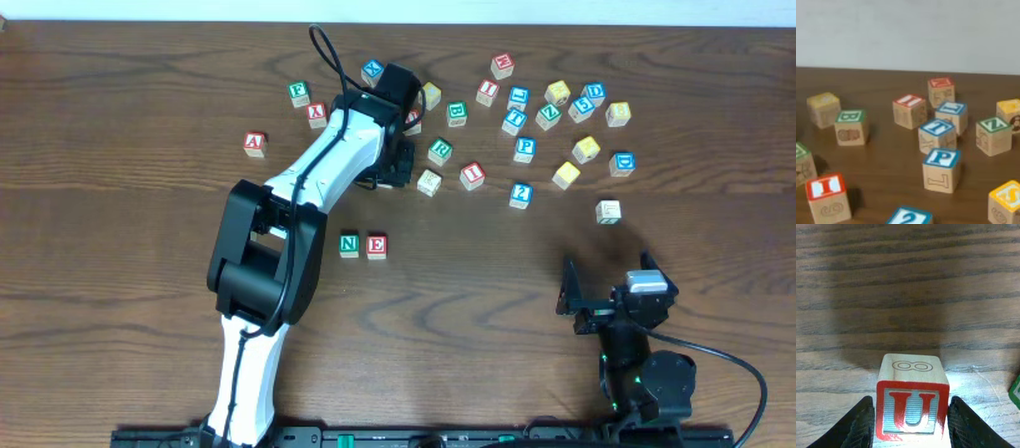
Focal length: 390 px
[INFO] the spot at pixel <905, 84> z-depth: 59.5 cm
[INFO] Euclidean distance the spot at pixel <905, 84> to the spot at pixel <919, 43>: 7.1 cm
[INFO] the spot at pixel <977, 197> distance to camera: 35.2 cm
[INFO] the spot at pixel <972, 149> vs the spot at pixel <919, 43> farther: The spot at pixel <919, 43>
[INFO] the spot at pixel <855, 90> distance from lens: 59.2 cm
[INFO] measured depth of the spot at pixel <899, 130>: 47.5 cm
